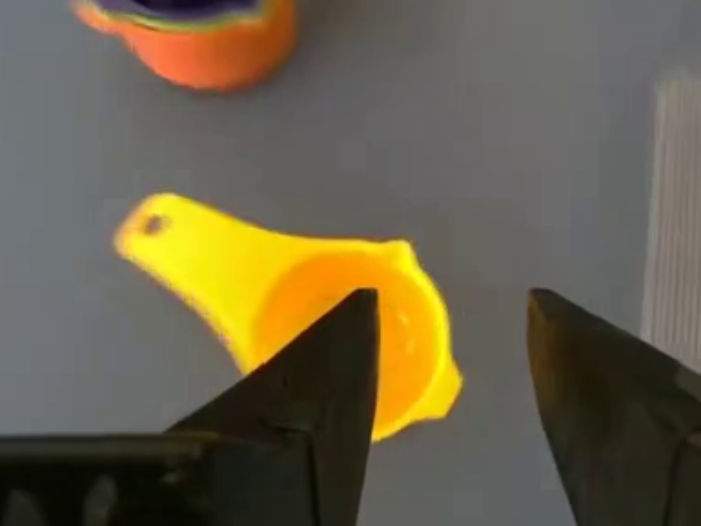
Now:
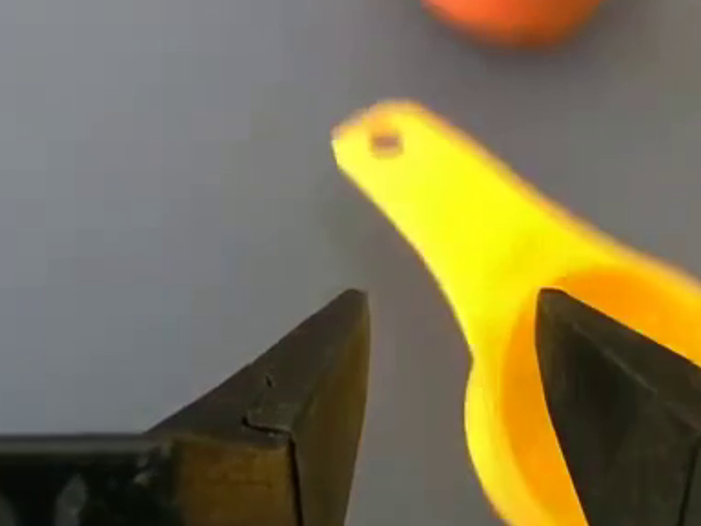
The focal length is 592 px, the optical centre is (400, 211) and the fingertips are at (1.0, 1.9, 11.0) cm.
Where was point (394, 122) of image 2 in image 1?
[157, 210]
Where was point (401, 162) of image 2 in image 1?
[161, 239]
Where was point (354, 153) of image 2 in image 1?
[131, 241]
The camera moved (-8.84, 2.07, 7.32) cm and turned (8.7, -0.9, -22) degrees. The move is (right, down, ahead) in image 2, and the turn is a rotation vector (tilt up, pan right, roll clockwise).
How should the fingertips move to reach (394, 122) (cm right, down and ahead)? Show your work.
Same point in image 1: (157, 210)
Lens distortion: small
Without the rotation = (157, 210) rotated by (-8.7, 0.9, 22) degrees = (169, 209)
Parallax in x = 169 - 394 = -225 px
Pixels from centre = 169 - 400 = -231 px
Depth = (focal length * move right - pixels from centre * move ahead) / parallax = (592 * (-8.84) - (-231) * 7.32) / (-225) = (-5233.28 - (-1690.92)) / (-225) = -3542.36 / (-225) = 15.7 cm
Right of the camera = (x - centre x) * depth / focal length = (394 - 400) * 15.7 / 592 = -0.2 cm
Down from the camera = (y - centre y) * depth / focal length = (122 - 211) * 15.7 / 592 = -2.4 cm
From the fingertips = (right, down, depth) - fingertips = (-0.2, -2.4, 15.7) - (1.0, 1.9, 11.0) = (-1.2, -4.3, 4.7) cm
Would closing now pinch that exact spot? no
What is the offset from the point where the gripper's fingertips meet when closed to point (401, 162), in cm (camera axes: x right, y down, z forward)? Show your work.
Same point in image 1: (161, 239)
Lens distortion: small
Without the rotation = (161, 239) rotated by (-8.7, 0.9, 22) degrees = (160, 237)
Parallax in x = 160 - 401 = -241 px
Pixels from centre = 160 - 400 = -240 px
Depth = (focal length * move right - pixels from centre * move ahead) / parallax = (592 * (-8.84) - (-240) * 7.32) / (-241) = (-5233.28 - (-1756.8)) / (-241) = -3476.48 / (-241) = 14.4 cm
Right of the camera = (x - centre x) * depth / focal length = (401 - 400) * 14.4 / 592 = 0.0 cm
Down from the camera = (y - centre y) * depth / focal length = (162 - 211) * 14.4 / 592 = -1.2 cm
From the fingertips = (right, down, depth) - fingertips = (0.0, -1.2, 14.4) - (1.0, 1.9, 11.0) = (-1.0, -3.1, 3.4) cm
Would closing now pinch that exact spot? no
